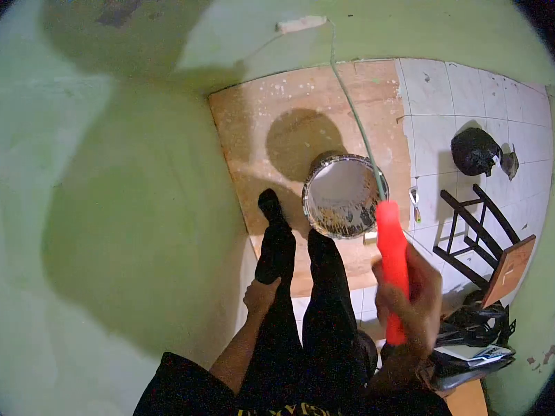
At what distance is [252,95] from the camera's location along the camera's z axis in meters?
0.83

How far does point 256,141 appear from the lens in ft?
3.00

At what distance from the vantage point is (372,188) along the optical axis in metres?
0.74

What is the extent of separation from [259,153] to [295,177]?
0.19m

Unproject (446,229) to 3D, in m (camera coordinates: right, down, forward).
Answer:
(0.959, 0.107, 0.930)

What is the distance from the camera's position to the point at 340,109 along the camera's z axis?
0.82 meters

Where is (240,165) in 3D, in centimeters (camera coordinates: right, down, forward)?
(-16.9, -19.7, 97.2)

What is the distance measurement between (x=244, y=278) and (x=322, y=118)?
78.9 cm

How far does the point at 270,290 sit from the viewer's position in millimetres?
561

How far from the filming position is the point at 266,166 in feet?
3.15

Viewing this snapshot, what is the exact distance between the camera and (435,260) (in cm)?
103.4

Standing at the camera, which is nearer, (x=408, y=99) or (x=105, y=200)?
(x=105, y=200)

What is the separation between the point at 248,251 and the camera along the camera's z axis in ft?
3.49

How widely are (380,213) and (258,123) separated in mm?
786

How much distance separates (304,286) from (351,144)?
79.9 centimetres

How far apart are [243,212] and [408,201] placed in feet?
2.79

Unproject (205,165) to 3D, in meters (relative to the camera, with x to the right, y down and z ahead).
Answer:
(-0.270, -0.161, 0.765)

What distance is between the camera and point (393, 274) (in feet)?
0.65

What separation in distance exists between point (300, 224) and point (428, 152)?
748mm
